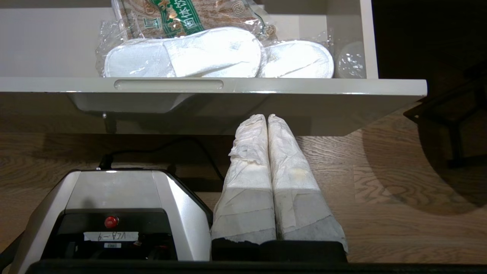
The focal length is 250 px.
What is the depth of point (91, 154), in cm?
85.1
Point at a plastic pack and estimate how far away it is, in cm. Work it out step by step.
Location: (153, 18)
Endpoints: (117, 19), (270, 20)
Apparent span = sqrt((270 - 117)^2 + (20 - 19)^2) = 153 px
Actual span ≈ 29.7 cm
Distance from the camera = focal length * actual span / apparent span = 250 * 29.7 / 153 = 48.5 cm
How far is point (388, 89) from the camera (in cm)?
26.9
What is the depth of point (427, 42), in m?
0.903
